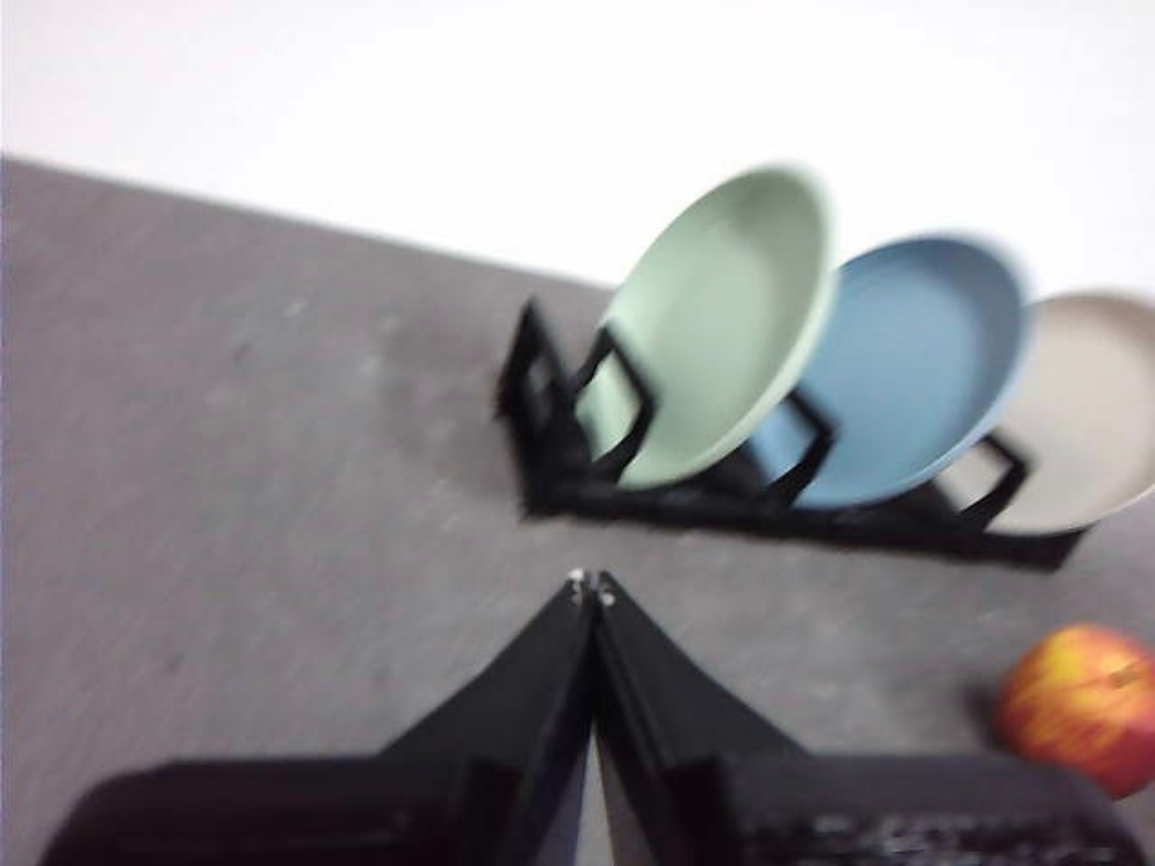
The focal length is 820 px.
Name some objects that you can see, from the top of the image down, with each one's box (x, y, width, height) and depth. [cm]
green plate: [578, 168, 256, 319]; 49.9 cm
blue plate: [751, 238, 278, 271]; 52.8 cm
beige plate: [938, 292, 217, 242]; 58.6 cm
black dish rack: [496, 299, 590, 271]; 50.4 cm
red apple: [998, 624, 157, 173]; 35.8 cm

